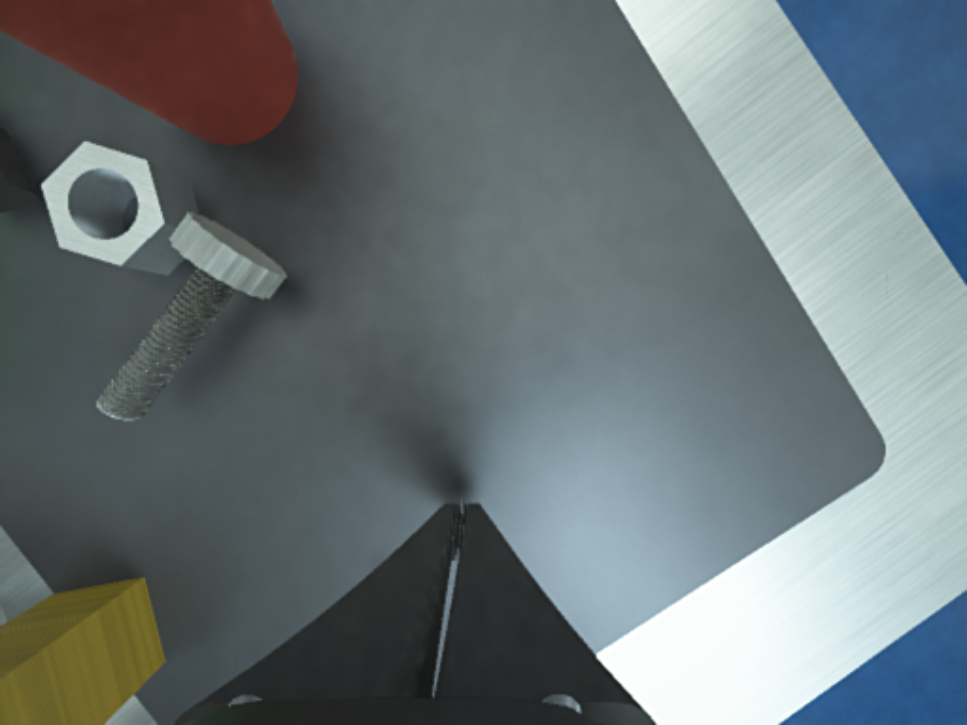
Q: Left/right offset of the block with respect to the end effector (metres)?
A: 0.114 meters to the left
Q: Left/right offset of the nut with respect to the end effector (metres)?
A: 0.115 meters to the left
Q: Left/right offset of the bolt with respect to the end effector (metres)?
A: 0.080 meters to the left
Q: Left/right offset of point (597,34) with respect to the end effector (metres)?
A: 0.046 meters to the right
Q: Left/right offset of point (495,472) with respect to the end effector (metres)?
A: 0.012 meters to the right
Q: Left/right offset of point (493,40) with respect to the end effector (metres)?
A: 0.011 meters to the right
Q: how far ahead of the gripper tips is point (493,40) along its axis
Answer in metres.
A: ~0.006 meters
